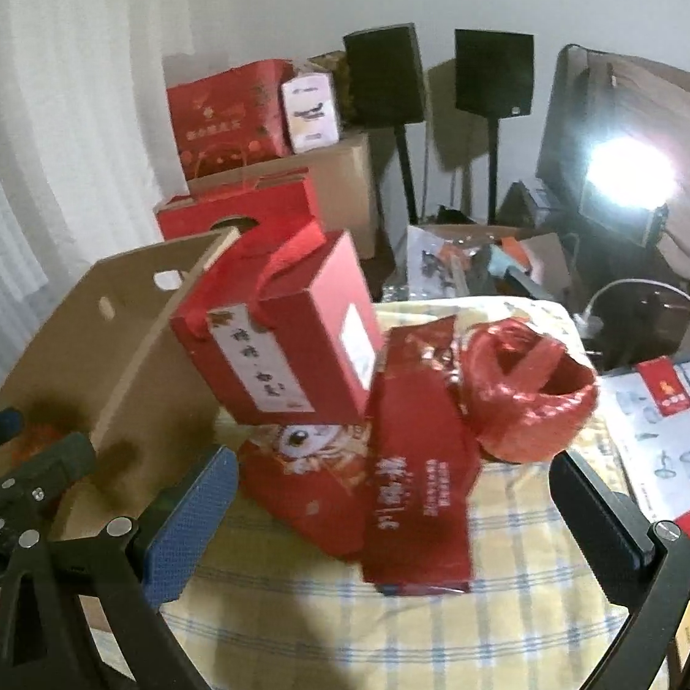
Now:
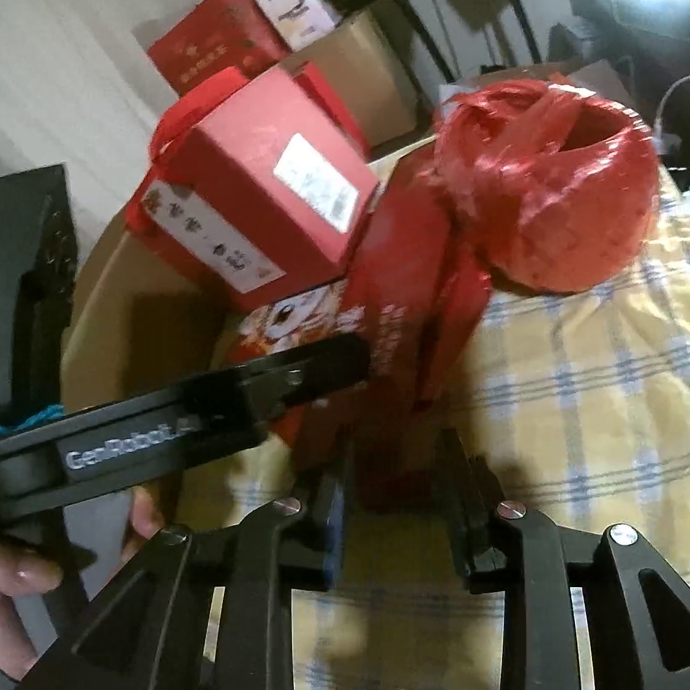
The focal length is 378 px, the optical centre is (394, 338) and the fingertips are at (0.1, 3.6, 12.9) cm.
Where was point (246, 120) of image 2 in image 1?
[331, 290]
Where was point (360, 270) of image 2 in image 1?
[390, 429]
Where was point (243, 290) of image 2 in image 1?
[263, 409]
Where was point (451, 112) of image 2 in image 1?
[474, 332]
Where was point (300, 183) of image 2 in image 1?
[351, 348]
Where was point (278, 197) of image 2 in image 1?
[341, 360]
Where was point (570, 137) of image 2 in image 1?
[552, 376]
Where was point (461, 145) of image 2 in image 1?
[487, 367]
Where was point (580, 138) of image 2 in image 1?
[557, 377]
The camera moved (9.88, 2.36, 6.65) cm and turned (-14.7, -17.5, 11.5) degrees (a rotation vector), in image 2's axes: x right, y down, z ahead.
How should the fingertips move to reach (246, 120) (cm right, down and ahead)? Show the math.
Match in image 1: (331, 290)
Lens distortion: too large to triangulate
Depth by eye ≈ 16.5 cm
Right of the camera ≈ -7.8 cm
Down from the camera ≈ -11.5 cm
Offset = (right, down, depth) − fingertips = (-7.8, -11.5, 16.5) − (0.1, 3.6, 12.9) = (-7.9, -15.1, 3.6) cm
Is that point where the fingertips would close? no
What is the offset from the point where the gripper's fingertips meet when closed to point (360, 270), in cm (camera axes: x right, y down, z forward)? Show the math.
Match in image 1: (390, 429)
Lens distortion: small
With the camera's turn undone = (390, 429) rotated by (14.7, 17.5, -11.5) degrees = (516, 319)
Parallax in x = 516 − 360 = 156 px
Pixels from centre = 516 − 394 = 122 px
Depth = (focal length × move right − pixels from centre × move ahead) / parallax = (378 × 9.88 − 122 × 6.65) / 156 = (3734.64 − 811.3) / 156 = 2923.34 / 156 = 18.7 cm
Right of the camera = (x − centre x) × depth / focal length = (360 − 394) × 18.7 / 378 = -1.7 cm
Down from the camera = (y − centre y) × depth / focal length = (270 − 338) × 18.7 / 378 = -3.4 cm
Offset = (right, down, depth) − fingertips = (-1.7, -3.4, 18.7) − (0.1, 3.6, 12.9) = (-1.8, -7.0, 5.8) cm
Is that point where the fingertips would close? no
